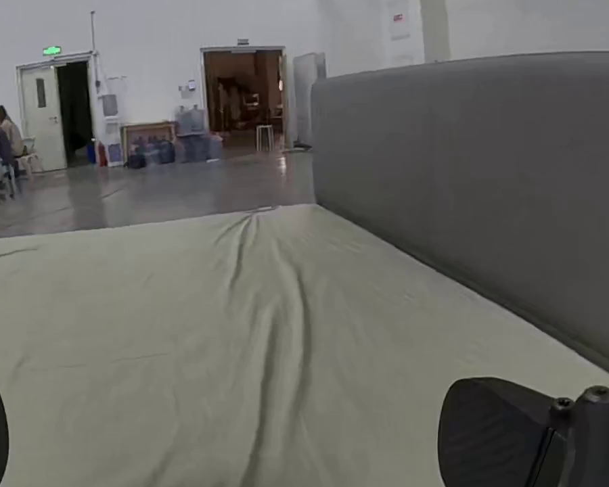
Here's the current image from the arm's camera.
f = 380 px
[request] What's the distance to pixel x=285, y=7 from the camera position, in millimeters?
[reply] 6522 millimeters
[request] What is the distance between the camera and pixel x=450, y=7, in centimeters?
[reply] 619.8 centimeters
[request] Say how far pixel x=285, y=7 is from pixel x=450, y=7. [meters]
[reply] 3.238 meters
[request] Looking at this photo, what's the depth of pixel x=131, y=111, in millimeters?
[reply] 6029 millimeters
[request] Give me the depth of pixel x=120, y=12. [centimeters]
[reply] 532.8 centimeters
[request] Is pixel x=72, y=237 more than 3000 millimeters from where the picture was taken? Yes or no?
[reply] no
